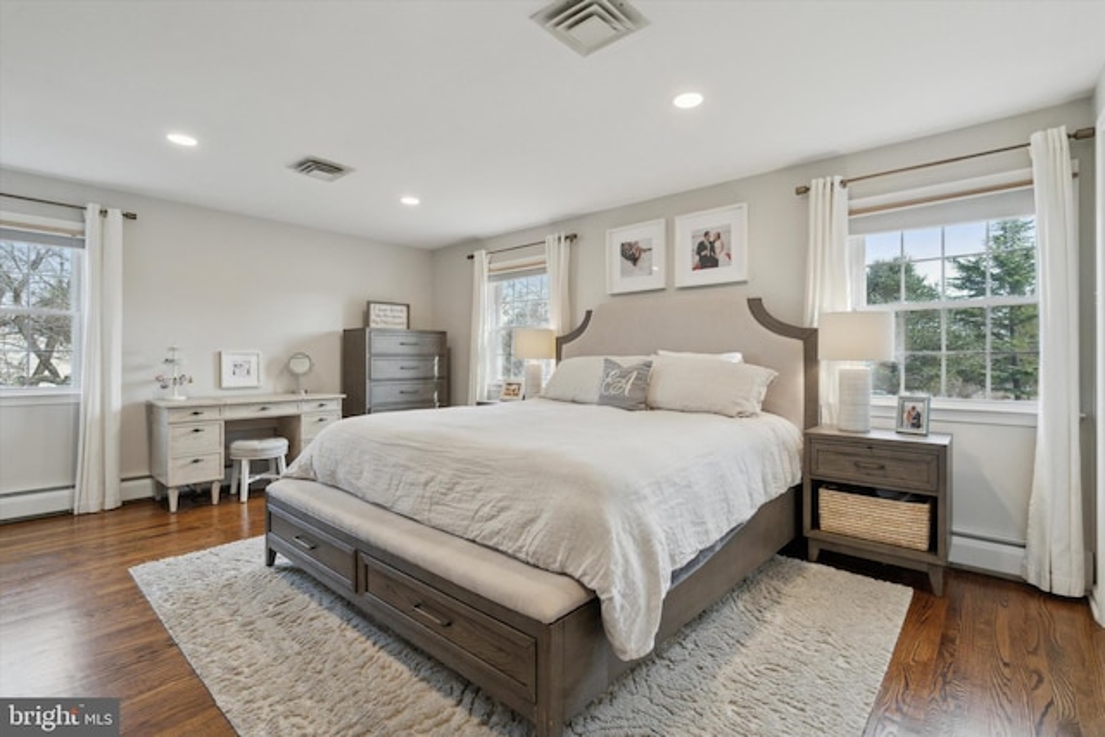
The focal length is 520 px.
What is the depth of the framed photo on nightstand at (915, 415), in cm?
270.7
